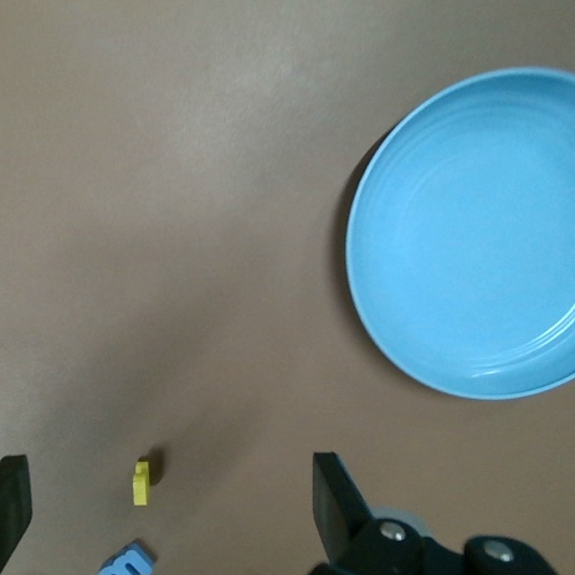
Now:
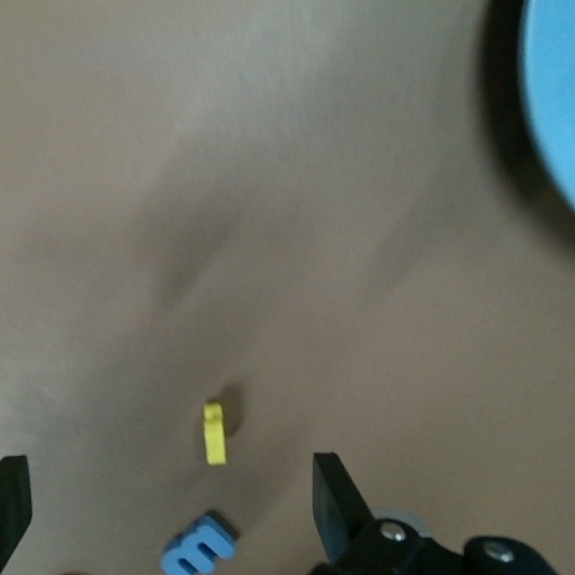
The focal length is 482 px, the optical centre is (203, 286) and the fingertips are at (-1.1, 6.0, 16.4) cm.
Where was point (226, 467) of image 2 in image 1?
[148, 508]
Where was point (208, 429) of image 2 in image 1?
[136, 480]
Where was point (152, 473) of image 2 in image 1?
[94, 509]
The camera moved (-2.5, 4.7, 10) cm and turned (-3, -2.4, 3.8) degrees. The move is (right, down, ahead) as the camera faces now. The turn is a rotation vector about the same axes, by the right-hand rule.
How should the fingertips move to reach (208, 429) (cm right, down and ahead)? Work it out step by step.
Same point in image 1: (136, 480)
Lens distortion: small
Corrected for the turn = (136, 480) rotated by (3, 2.4, -3.8) degrees = (169, 454)
Parallax in x = 169 - 208 = -39 px
Pixels from centre = 169 - 203 = -34 px
Depth = (focal length * move right - pixels from centre * move ahead) / parallax = (482 * (-2.5) - (-34) * 10) / (-39) = (-1205 - (-340)) / (-39) = -865 / (-39) = 22.2 cm
Right of the camera = (x - centre x) * depth / focal length = (208 - 203) * 22.2 / 482 = 0.2 cm
Down from the camera = (y - centre y) * depth / focal length = (429 - 286) * 22.2 / 482 = 6.6 cm
Offset = (right, down, depth) - fingertips = (0.2, 6.6, 22.2) - (-1.1, 6.0, 16.4) = (1.3, 0.6, 5.8) cm
Between the fingers? no
